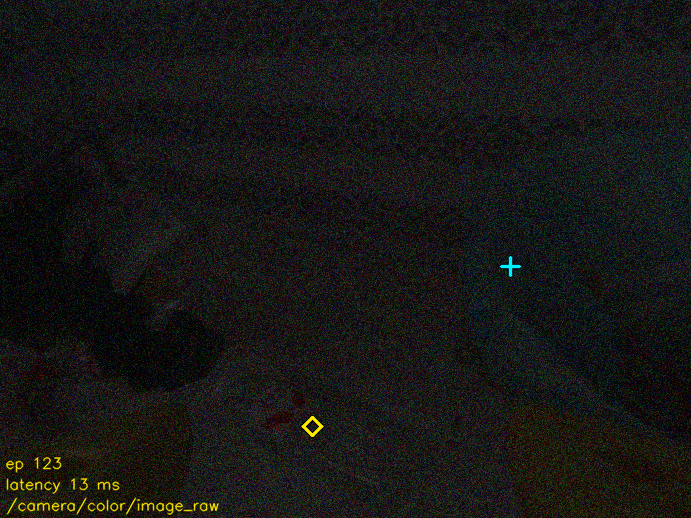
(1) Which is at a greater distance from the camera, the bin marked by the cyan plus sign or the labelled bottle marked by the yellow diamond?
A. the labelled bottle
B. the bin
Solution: A. the labelled bottle
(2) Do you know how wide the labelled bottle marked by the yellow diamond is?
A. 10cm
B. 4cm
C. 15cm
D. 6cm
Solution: D. 6cm
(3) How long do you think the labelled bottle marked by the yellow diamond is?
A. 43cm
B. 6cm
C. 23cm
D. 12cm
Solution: C. 23cm
